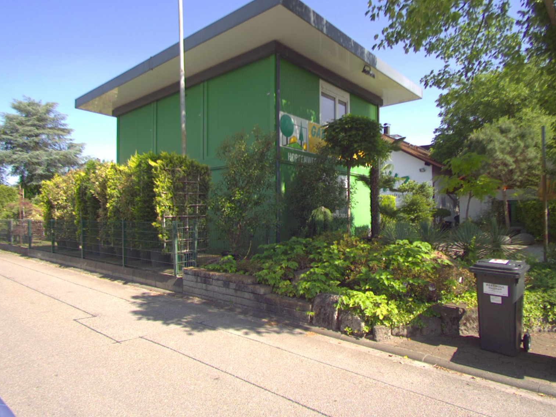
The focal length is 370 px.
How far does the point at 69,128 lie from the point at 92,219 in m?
53.2

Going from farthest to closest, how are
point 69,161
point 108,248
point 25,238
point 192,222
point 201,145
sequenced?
point 69,161 → point 25,238 → point 201,145 → point 108,248 → point 192,222

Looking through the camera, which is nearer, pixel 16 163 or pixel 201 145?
pixel 201 145

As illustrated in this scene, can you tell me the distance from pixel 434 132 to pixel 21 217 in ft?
102

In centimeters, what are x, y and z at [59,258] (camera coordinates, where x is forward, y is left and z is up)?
(1131, 681, -151)

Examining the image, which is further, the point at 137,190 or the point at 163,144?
the point at 163,144

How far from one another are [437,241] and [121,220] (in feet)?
24.3

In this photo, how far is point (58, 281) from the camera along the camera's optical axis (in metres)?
8.48

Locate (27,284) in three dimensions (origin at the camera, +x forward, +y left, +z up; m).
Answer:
(8.16, 5.65, -1.66)

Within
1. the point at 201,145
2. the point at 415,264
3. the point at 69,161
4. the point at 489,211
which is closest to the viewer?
the point at 415,264

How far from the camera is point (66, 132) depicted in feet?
181

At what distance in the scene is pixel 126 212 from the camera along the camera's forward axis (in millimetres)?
8781

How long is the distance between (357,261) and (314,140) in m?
5.84

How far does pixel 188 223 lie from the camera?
804cm

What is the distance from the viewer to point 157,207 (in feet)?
26.5

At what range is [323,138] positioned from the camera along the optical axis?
10000 mm

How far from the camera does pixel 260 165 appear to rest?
7782 millimetres

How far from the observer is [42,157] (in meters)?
51.1

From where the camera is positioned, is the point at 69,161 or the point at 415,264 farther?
the point at 69,161

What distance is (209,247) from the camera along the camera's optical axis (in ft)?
27.6

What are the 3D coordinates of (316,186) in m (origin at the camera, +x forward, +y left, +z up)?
(9.00, -0.94, 0.52)

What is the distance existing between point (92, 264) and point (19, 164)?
46816 millimetres

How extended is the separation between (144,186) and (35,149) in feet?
175
